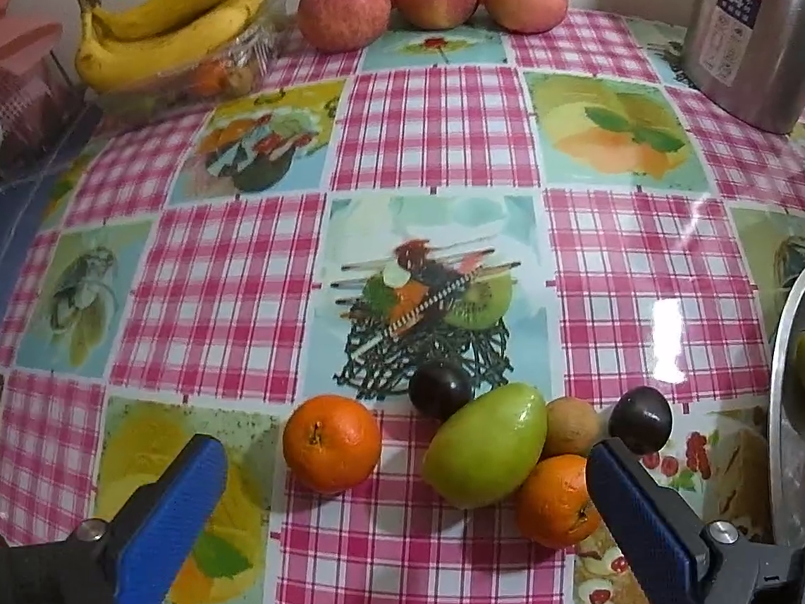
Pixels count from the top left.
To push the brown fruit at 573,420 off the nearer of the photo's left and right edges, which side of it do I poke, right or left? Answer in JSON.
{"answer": "left"}
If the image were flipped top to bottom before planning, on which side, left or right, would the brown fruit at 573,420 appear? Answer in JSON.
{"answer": "right"}
